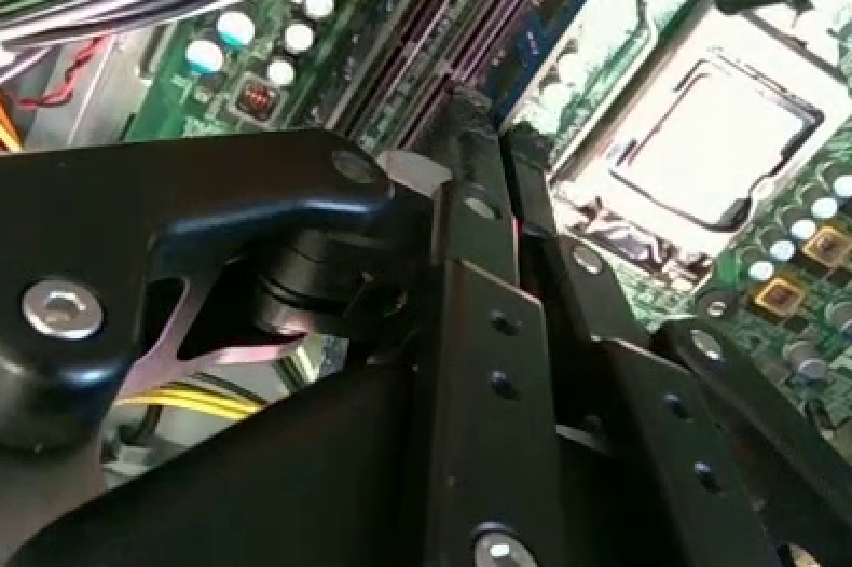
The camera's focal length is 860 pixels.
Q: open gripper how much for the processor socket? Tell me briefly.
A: Looks like 5.5 cm.
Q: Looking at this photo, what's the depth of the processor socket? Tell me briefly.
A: About 19.3 cm.
